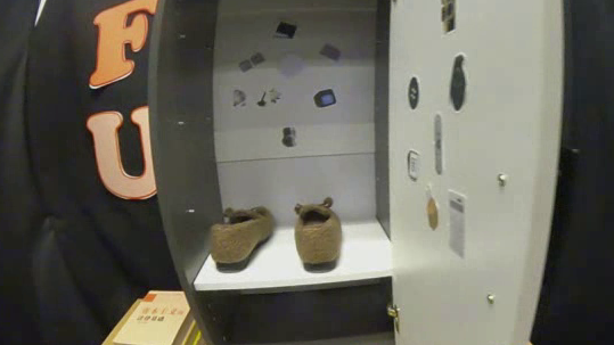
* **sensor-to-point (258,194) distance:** 824 mm
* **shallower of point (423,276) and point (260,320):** point (423,276)
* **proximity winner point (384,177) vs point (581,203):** point (384,177)
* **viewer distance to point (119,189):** 1140 mm
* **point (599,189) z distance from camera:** 879 mm
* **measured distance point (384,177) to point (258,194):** 288 mm
